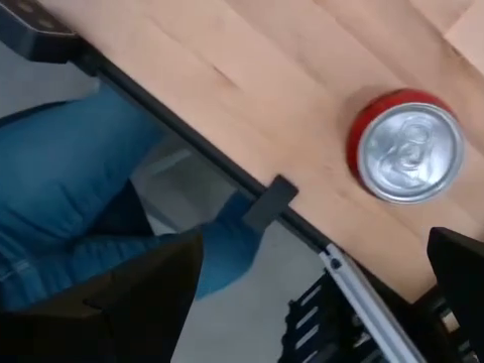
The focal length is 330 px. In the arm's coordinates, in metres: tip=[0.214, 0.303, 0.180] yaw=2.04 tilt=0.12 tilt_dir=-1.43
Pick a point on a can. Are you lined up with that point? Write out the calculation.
Can: pixel (404, 150)
Spot straight below the gripper: (326, 138)
Offset right in the picture ≈ 0.038 m
Offset up in the picture ≈ 0.018 m (measured in the arm's xy plane; from this camera angle, the point appears below the landing spot)
Picture right, in the arm's axes = (cos(yaw), sin(yaw)) = (cos(2.04), sin(2.04)) = (-0.452, 0.892)
Picture up, in the arm's axes = (-sin(yaw), cos(yaw)) = (-0.892, -0.452)
Move = offset right × picture right + offset up × picture up = 0.038 × (-0.452, 0.892) + 0.018 × (-0.892, -0.452) = (-0.033, 0.026) m
New position = tip + move = (0.214, 0.303) + (-0.033, 0.026) = (0.181, 0.329) m
Distance to move = √((-0.033)² + 0.026²) = 0.042 m
Lined up (within 0.02 m)? 0.042 ≥ 0.02, so no
